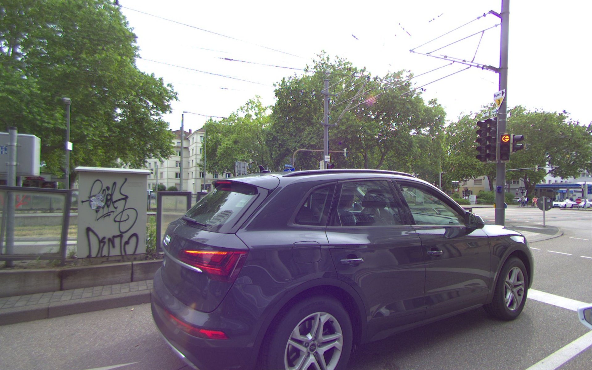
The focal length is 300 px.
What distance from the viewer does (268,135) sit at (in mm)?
44212

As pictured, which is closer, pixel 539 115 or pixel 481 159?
pixel 481 159

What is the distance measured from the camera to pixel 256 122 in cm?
5177

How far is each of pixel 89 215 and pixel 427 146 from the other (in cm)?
4824

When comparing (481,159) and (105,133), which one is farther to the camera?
(105,133)

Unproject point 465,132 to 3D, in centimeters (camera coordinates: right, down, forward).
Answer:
(4051, -1279, 7345)

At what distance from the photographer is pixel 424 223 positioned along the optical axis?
282 cm

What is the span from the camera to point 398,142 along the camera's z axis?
36.5 meters

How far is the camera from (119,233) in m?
4.14

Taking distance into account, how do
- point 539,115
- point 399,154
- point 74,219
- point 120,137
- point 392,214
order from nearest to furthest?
point 392,214, point 74,219, point 120,137, point 399,154, point 539,115

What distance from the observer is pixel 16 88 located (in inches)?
768

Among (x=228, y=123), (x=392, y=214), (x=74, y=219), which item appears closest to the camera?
(x=392, y=214)

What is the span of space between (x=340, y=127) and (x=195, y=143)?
53281 millimetres

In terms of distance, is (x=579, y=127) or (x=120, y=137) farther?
(x=579, y=127)

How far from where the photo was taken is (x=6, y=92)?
62.7 ft

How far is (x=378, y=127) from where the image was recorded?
3688cm

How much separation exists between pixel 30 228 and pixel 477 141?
14569mm

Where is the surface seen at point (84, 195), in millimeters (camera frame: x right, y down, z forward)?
(-2808, 103, 3979)

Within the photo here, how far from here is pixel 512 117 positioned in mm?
61243

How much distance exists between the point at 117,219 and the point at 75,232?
478 mm

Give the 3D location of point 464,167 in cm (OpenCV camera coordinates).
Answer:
(3949, -457, 7208)

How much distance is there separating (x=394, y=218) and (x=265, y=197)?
1254 mm

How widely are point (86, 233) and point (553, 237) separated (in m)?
12.1
